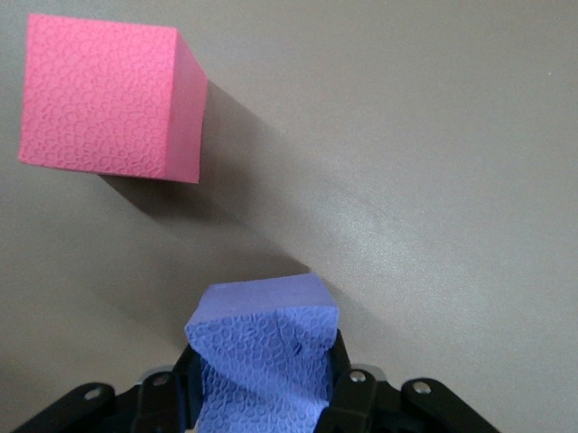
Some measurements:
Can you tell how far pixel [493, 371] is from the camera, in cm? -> 20.5 centimeters
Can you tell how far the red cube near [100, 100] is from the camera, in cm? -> 13.8 centimeters
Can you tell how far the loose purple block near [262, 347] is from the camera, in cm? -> 13.0 centimeters
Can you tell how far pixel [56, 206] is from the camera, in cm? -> 19.6 centimeters
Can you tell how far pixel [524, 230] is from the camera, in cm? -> 20.1 centimeters
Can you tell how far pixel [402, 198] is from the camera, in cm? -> 19.9 centimeters
